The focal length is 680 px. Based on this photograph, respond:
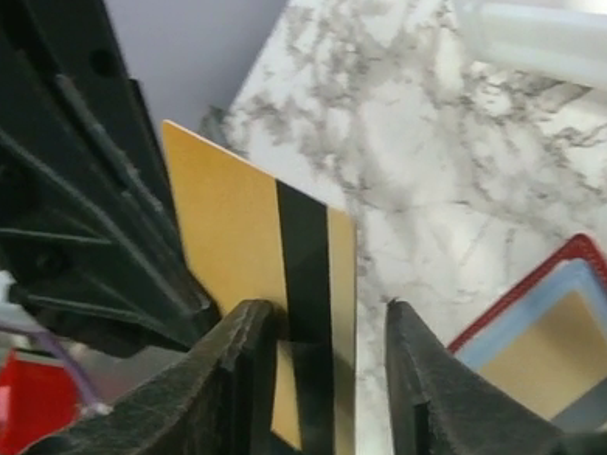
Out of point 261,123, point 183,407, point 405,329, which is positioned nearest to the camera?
point 183,407

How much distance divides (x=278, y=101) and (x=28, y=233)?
15.77 inches

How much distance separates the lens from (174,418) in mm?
82

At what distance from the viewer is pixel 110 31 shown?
0.643 ft

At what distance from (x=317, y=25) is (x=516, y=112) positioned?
0.279 metres

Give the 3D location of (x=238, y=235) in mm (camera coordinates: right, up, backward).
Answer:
(-13, -2, -145)

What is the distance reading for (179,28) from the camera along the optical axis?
0.666 m

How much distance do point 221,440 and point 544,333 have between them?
194 millimetres

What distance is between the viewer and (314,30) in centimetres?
55.9

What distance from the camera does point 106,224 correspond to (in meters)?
0.171

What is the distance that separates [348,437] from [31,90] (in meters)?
0.119

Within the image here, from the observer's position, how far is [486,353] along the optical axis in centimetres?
27.3

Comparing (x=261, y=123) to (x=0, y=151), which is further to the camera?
(x=261, y=123)

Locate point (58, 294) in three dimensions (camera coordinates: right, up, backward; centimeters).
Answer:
(-7.3, -2.0, -20.7)

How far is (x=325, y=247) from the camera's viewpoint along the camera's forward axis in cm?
12.5

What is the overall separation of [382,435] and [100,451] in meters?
0.285

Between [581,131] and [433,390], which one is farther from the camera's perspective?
[581,131]

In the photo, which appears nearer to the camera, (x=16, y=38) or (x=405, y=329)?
(x=405, y=329)

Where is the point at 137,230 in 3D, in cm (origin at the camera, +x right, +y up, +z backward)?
(-4.1, -0.1, -16.9)

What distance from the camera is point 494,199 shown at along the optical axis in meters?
0.315

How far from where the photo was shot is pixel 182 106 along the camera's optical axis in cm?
71.1

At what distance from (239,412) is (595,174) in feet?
0.717

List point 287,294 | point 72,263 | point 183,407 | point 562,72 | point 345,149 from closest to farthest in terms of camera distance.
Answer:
point 183,407, point 287,294, point 72,263, point 562,72, point 345,149
